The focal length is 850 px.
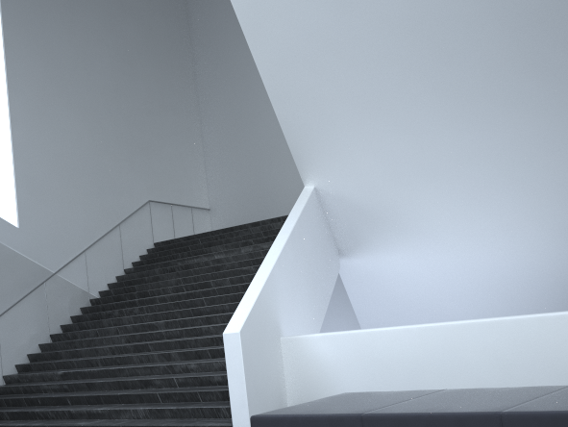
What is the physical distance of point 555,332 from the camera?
9660 millimetres

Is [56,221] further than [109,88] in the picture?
No

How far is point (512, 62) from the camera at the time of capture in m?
11.3

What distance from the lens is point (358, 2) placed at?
1174cm

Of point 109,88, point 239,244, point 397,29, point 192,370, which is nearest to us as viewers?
point 397,29

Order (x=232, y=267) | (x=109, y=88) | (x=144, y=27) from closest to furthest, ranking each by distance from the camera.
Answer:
1. (x=232, y=267)
2. (x=109, y=88)
3. (x=144, y=27)

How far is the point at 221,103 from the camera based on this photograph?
24666mm

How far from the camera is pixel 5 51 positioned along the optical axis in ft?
56.9

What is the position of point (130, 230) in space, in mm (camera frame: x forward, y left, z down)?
(20718, 3771, 412)

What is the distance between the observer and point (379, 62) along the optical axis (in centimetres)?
1251

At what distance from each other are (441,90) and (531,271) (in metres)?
4.29

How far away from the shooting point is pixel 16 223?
665 inches

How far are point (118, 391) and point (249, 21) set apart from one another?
6.05 meters

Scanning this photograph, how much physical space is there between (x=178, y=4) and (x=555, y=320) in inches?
713

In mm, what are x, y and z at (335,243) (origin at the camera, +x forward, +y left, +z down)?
(17364, -1045, 615)

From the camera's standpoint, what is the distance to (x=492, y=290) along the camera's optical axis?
16073 millimetres

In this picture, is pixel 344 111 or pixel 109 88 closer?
pixel 344 111

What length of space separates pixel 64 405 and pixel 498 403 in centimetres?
886

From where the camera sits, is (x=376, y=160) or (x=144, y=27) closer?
(x=376, y=160)

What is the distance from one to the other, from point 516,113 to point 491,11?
181 cm

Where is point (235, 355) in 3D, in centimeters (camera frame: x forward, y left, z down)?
(1028, 58, 171)

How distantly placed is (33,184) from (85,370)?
16.3 feet

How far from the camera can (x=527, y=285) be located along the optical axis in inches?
605
